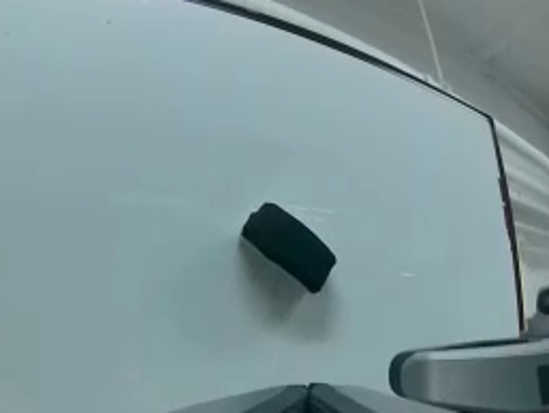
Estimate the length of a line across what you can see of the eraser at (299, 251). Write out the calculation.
Physical span ≈ 11.3 cm
Edges: (250, 214), (328, 274)
Span in pixels = √((328 - 250)² + (274 - 214)²) = 98 px
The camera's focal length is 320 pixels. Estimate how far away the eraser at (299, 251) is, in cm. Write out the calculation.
Depth = focal length · physical span / span in pixels = 320 · 11.3 / 98 = 36.9 cm
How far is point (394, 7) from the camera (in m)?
1.997
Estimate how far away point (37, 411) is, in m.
0.235
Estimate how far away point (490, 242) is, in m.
0.600
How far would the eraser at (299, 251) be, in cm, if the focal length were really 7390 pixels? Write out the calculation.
Depth = focal length · physical span / span in pixels = 7390 · 11.3 / 98 = 852.1 cm
